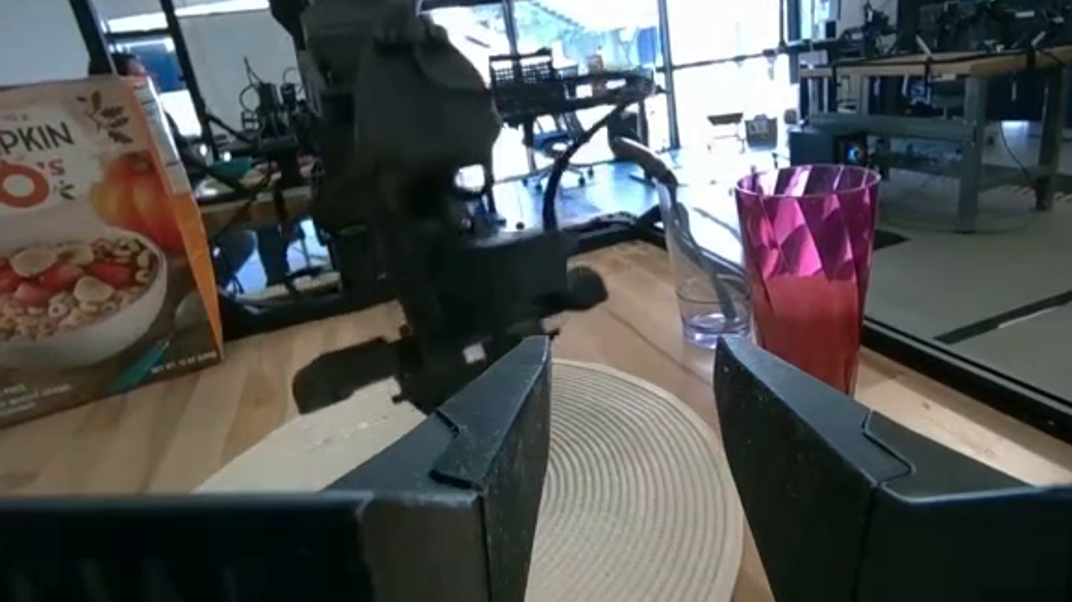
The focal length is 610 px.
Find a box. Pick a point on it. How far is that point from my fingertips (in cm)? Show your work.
Where the fingertips would meet: pixel (648, 369), depth ≈ 10.9 cm
Box: pixel (108, 293), depth ≈ 56.8 cm
Forward = object depth - fingertip depth = 56.8 - 10.9 = 45.9 cm
Right of the fingertips ≈ -46.9 cm
Down from the fingertips ≈ 0.8 cm
Distance = √(forward² + right² + down²) = √(45.9² + (-46.9)² + 0.8²) = 65.6 cm
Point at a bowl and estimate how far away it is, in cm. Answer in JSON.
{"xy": [100, 339], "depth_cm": 57.3}
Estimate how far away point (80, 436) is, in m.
0.517
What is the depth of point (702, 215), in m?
0.484
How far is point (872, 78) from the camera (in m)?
3.584
